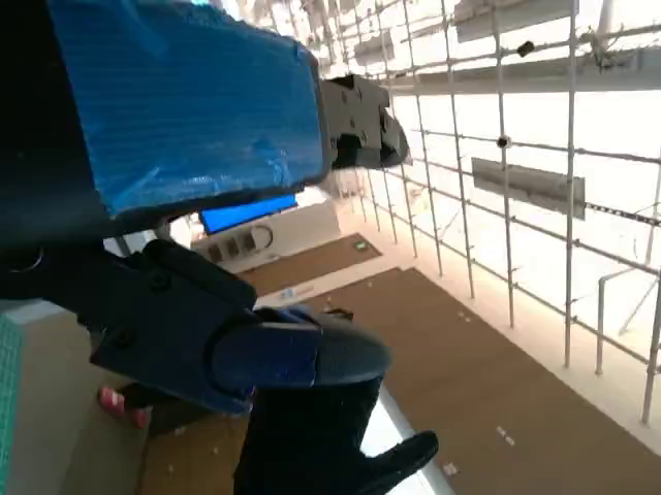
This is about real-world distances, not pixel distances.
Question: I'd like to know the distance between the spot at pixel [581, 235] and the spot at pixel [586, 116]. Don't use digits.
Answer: Seventy-eight centimetres

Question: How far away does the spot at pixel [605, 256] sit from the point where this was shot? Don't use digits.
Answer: Two hundred fifty-four centimetres

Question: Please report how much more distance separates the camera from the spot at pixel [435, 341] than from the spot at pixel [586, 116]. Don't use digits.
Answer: Fifty-seven centimetres

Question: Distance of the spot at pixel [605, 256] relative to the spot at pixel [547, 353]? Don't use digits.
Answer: Seventy-two centimetres

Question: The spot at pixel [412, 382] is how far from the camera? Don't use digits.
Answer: Two hundred sixty-one centimetres

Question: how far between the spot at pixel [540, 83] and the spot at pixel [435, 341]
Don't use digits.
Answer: One hundred eighty-three centimetres

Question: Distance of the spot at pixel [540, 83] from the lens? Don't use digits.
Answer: Two hundred forty-seven centimetres

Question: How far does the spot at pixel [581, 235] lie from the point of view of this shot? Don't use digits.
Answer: Two hundred sixty-seven centimetres

